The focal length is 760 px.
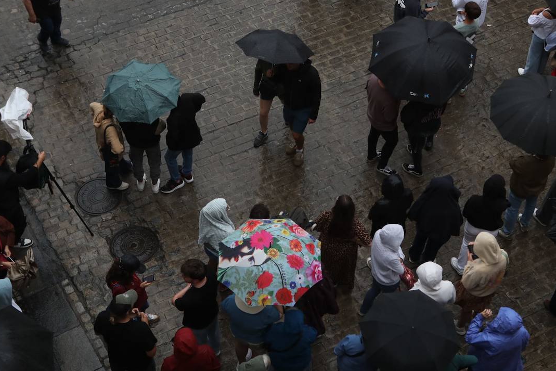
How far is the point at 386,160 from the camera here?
1100cm

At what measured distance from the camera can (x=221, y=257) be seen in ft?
26.1

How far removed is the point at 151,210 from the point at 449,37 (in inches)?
188

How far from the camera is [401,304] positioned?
7.37m

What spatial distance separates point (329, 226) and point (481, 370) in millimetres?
2340

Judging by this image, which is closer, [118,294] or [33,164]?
[118,294]

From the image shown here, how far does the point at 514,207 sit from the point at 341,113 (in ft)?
10.5

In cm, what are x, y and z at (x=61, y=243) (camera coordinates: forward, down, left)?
(1049, 79, 296)

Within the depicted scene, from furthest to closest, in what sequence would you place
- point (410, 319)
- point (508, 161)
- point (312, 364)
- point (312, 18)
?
point (312, 18), point (508, 161), point (312, 364), point (410, 319)

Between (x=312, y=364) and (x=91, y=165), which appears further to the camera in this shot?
(x=91, y=165)

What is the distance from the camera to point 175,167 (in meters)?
10.8

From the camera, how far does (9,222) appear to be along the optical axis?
30.6 ft

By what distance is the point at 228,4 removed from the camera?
13.5 meters

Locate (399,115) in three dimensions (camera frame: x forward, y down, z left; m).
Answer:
(11.96, -1.10, -1.92)

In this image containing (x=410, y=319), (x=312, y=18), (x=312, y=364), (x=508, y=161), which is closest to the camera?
(x=410, y=319)

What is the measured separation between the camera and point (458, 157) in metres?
11.4

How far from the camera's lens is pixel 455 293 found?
8591 millimetres

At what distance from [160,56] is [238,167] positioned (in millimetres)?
2738

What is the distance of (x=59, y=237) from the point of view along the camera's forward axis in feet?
34.6

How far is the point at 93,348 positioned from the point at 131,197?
7.96 ft

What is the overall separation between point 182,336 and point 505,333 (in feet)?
10.7

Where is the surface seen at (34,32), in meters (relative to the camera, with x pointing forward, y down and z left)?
(13.18, -2.64, 4.18)

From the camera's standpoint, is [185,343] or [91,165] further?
[91,165]
